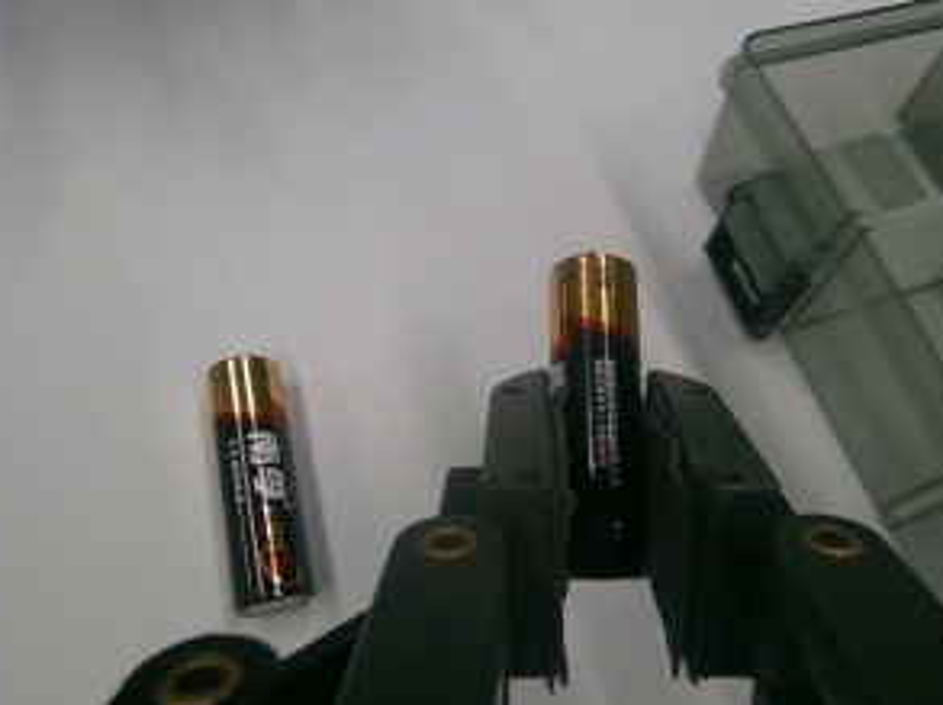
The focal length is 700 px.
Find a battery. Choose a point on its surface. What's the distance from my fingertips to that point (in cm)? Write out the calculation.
Where the fingertips would meet: pixel (595, 427), depth ≈ 11.2 cm
Battery: pixel (262, 519), depth ≈ 12.7 cm
Ahead = object depth - fingertip depth = 12.7 - 11.2 = 1.5 cm
Right of the fingertips ≈ -5.9 cm
Down from the fingertips ≈ 1.8 cm
Total distance = sqrt(ahead^2 + right^2 + down^2) = sqrt(1.5^2 + (-5.9)^2 + 1.8^2) = 6.3 cm
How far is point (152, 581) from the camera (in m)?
0.13
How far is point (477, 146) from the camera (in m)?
0.18
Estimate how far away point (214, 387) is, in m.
0.14
